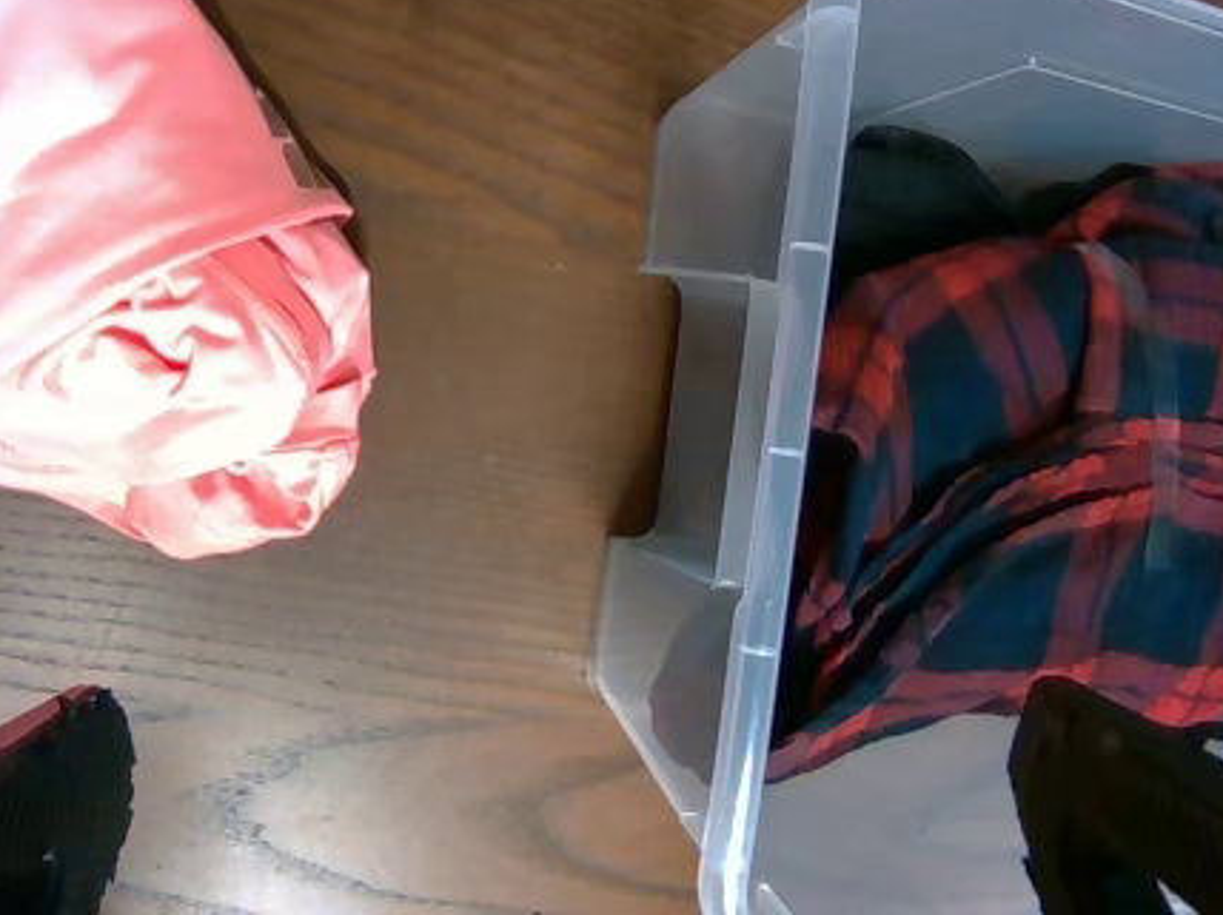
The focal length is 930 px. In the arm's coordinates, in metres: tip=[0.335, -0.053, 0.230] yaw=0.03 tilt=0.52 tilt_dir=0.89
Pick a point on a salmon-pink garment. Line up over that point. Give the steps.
Salmon-pink garment: pixel (98, 277)
Spot straight below the gripper: (315, 464)
Gap right in the picture ~ -0.059 m
Gap up in the picture ~ 0.056 m
Picture right, in the arm's axes = (cos(yaw), sin(yaw)) = (cos(0.03), sin(0.03)) = (1.000, 0.030)
Picture up, in the arm's axes = (-sin(yaw), cos(yaw)) = (-0.030, 1.000)
Move = gap right * picture right + gap up * picture up = -0.059 * (1.000, 0.030) + 0.056 * (-0.030, 1.000) = (-0.061, 0.054) m
New position = tip + move = (0.335, -0.053) + (-0.061, 0.054) = (0.274, 0.001) m
Length of the move = sqrt((-0.061)**2 + 0.054**2) = 0.081 m
Already lined up (within 0.02 m)? 0.081 >= 0.02, so no
